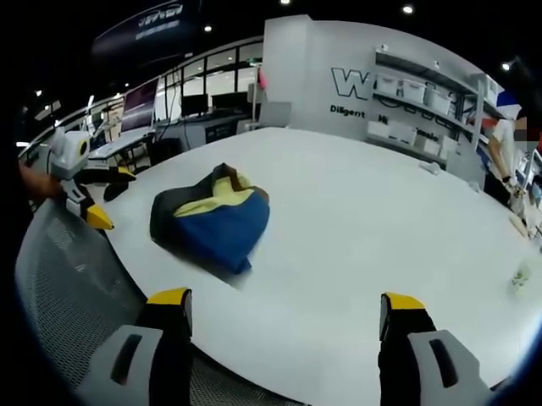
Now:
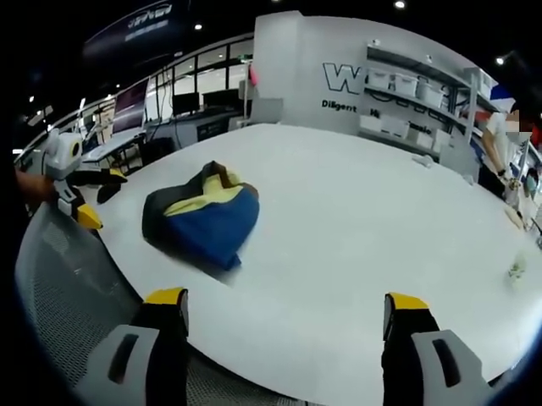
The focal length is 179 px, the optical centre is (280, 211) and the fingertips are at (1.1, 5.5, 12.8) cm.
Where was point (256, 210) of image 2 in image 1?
[266, 214]
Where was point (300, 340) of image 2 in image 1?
[306, 344]
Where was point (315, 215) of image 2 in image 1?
[324, 220]
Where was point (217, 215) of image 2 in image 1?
[226, 217]
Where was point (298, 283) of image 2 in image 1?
[307, 288]
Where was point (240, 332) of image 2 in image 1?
[247, 335]
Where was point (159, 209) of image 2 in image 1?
[168, 210]
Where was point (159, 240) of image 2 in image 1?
[167, 241]
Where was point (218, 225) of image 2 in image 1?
[227, 227]
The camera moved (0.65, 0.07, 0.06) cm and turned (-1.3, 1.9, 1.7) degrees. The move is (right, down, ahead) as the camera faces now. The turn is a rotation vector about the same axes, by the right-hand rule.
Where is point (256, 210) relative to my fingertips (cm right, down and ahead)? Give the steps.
In image 1: (266, 214)
Lens distortion: small
Corrected for the turn = (266, 214) rotated by (1.3, -1.9, -1.7) degrees = (260, 210)
Parallax in x = 260 - 256 = 4 px, too small to triangulate
Depth by eye ≈ 29.6 cm
Right of the camera = (x - centre x) · depth / focal length = (256 - 280) · 29.6 / 179 = -4.0 cm
Down from the camera = (y - centre y) · depth / focal length = (210 - 211) · 29.6 / 179 = -0.2 cm
Offset = (right, down, depth) - fingertips = (-4.0, -0.2, 29.6) - (1.1, 5.5, 12.8) = (-5.1, -5.7, 16.8) cm
Would closing now pinch that exact spot? no
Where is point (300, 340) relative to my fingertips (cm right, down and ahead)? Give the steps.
In image 1: (306, 344)
Lens distortion: too large to triangulate
Depth by eye ≈ 14.2 cm
Right of the camera ≈ 1.9 cm
Down from the camera ≈ 12.8 cm
Offset = (right, down, depth) - fingertips = (1.9, 12.8, 14.2) - (1.1, 5.5, 12.8) = (0.8, 7.3, 1.4) cm
Would closing now pinch that exact spot? no
